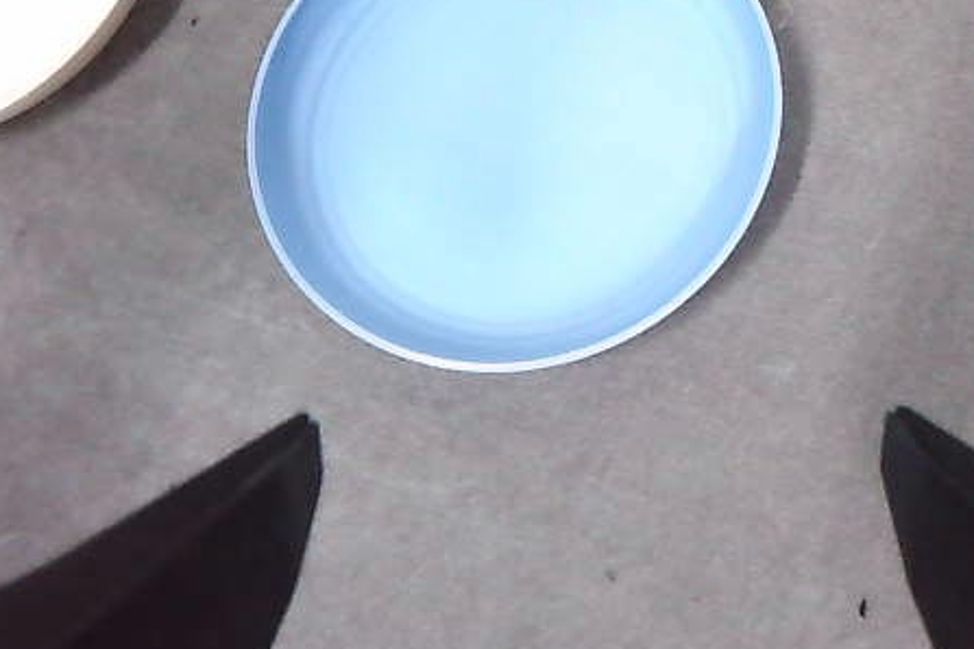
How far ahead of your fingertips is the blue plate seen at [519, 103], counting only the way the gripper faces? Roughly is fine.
11 inches ahead.
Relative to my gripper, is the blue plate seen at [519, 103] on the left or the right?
Left for the blue plate seen at [519, 103].
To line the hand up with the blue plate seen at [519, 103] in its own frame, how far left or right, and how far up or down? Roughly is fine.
It's 1 inch left and 1 inch down in the gripper's frame.
